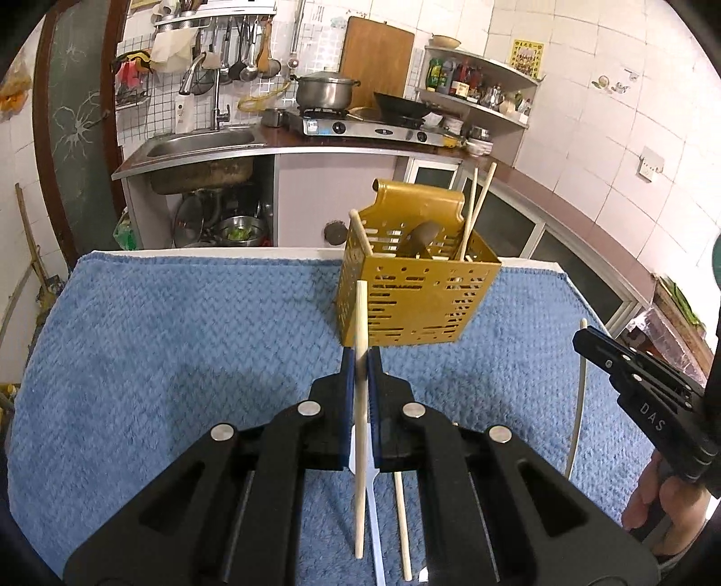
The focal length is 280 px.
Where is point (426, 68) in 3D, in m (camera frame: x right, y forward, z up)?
(0.421, 1.334, 1.400)

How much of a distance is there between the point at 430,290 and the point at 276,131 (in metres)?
1.140

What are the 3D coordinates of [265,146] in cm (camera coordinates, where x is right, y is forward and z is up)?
(-33.5, 85.4, 49.9)

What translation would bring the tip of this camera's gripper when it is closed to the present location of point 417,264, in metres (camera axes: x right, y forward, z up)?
(0.051, 0.112, 0.055)

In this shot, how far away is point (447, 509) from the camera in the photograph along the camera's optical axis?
0.042 meters

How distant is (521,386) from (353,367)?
0.306 meters

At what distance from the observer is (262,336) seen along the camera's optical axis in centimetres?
30.0

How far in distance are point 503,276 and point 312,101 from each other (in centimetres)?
100.8

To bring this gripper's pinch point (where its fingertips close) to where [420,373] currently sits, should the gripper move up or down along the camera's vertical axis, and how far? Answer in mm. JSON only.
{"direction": "down", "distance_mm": 63}

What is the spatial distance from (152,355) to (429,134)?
1346 millimetres

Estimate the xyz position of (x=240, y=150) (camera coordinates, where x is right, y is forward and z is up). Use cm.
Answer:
(-40.2, 79.8, 46.2)

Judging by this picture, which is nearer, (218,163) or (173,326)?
(173,326)

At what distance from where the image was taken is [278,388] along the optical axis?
257mm

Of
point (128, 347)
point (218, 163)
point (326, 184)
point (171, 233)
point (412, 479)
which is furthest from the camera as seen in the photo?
point (171, 233)

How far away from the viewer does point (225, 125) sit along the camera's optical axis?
106.7 centimetres

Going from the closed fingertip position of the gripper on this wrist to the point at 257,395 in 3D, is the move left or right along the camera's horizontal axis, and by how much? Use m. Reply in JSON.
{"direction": "left", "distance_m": 0.101}

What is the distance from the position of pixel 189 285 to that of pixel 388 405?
1.145ft

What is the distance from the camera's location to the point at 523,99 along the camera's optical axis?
1.194 meters

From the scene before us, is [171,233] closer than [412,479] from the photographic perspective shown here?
No

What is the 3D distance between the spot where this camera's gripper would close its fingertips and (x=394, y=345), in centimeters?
20.2

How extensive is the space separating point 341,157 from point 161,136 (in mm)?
925

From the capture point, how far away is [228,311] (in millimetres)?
315

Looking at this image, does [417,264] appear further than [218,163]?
No

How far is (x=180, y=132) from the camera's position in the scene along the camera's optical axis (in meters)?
0.991

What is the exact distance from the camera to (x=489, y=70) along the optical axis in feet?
4.086

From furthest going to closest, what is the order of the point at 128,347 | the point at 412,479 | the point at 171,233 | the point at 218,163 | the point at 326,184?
1. the point at 171,233
2. the point at 326,184
3. the point at 218,163
4. the point at 128,347
5. the point at 412,479

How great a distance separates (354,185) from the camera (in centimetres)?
117.1
